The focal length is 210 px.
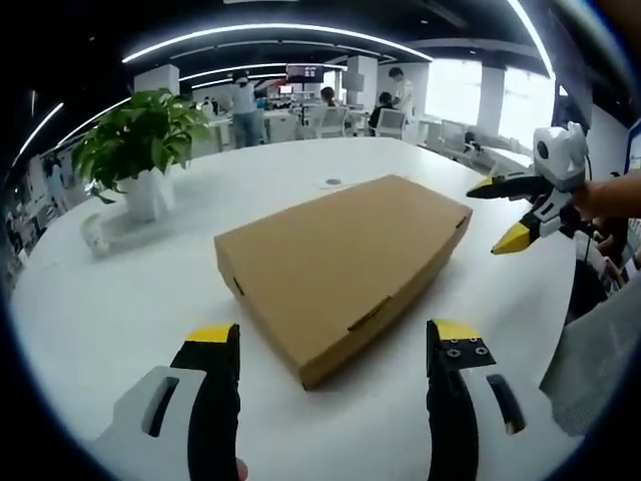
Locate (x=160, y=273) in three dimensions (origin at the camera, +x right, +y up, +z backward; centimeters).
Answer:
(-27.3, -6.6, -26.0)

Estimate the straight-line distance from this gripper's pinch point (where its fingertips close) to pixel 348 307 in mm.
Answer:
20

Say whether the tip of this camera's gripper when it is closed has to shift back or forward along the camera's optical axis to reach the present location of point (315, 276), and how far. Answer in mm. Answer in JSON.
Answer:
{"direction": "forward", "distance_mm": 36}

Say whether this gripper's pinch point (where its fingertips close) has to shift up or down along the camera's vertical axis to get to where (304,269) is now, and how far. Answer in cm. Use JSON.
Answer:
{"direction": "up", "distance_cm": 2.2}

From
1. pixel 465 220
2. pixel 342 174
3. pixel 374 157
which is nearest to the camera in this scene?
pixel 465 220

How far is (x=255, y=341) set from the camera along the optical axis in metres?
0.197

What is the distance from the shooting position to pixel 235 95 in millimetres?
2054

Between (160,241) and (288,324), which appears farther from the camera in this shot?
(160,241)

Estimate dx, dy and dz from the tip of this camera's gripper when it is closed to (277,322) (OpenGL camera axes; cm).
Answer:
(-3.1, -0.7, -0.2)

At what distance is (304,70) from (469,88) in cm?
393.1

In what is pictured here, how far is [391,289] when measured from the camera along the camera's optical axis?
0.150 metres

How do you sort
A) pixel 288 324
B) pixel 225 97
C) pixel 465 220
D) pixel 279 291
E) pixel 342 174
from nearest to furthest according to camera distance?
pixel 288 324, pixel 279 291, pixel 465 220, pixel 342 174, pixel 225 97

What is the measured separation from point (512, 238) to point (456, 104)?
573.3 cm

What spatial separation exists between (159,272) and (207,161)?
65.4cm

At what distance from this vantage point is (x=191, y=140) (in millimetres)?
414

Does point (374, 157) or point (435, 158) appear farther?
point (435, 158)

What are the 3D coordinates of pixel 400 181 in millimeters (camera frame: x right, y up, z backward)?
(113, 80, -319)

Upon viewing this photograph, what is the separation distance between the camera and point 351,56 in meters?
4.905

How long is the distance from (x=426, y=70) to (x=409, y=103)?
3261 mm

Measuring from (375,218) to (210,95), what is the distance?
7164 mm

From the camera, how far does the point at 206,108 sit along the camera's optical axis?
4073 mm

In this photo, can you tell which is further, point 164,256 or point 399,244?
point 164,256

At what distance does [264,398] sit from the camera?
14.6 cm

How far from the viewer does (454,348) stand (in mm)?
72

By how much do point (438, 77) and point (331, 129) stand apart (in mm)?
4094

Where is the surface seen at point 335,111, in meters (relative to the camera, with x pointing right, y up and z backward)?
(0.078, 1.650, -2.581)

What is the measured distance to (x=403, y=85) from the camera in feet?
8.263
